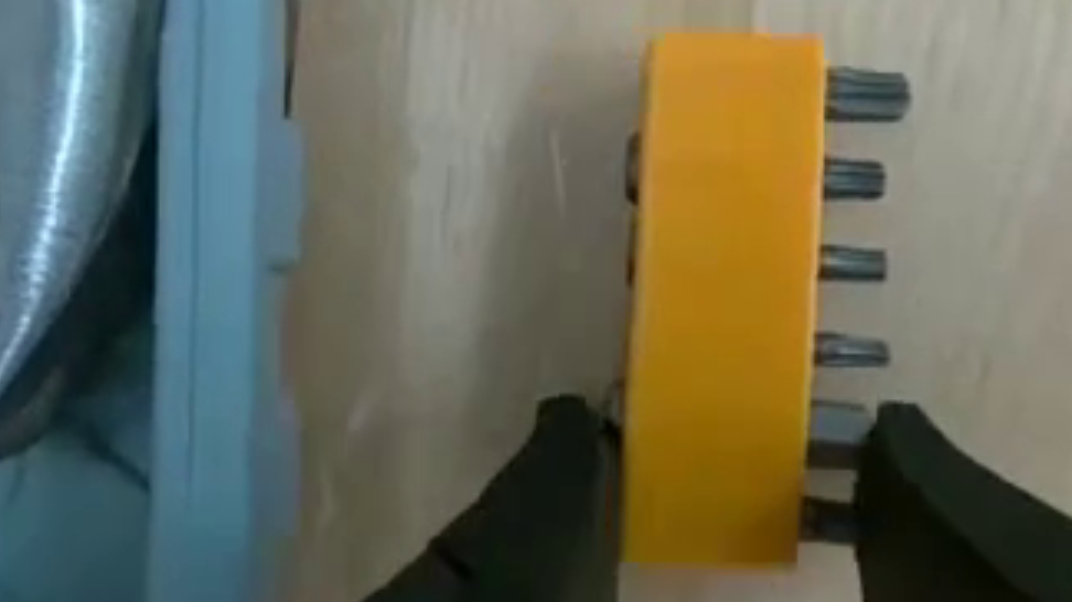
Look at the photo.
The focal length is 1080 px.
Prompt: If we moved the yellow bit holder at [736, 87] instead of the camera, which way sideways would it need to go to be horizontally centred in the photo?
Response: left

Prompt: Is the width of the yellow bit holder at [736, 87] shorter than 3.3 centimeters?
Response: yes

